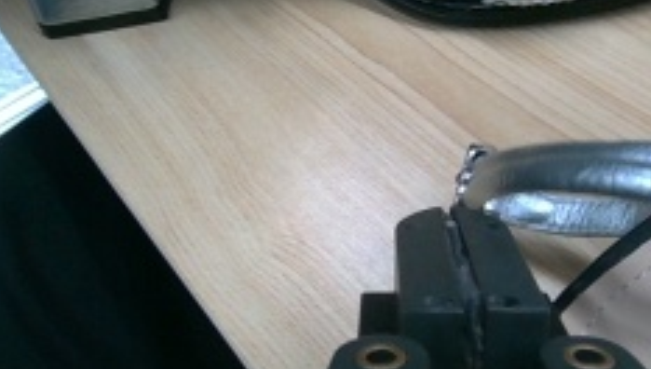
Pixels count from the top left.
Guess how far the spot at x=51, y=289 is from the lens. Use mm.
250mm.
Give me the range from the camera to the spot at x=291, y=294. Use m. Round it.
0.16m.
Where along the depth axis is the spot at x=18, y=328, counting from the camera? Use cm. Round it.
24cm.
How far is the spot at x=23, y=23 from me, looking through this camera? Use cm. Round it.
25cm.
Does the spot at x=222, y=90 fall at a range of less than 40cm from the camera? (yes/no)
Yes.
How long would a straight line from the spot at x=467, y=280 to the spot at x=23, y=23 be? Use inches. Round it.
9in.
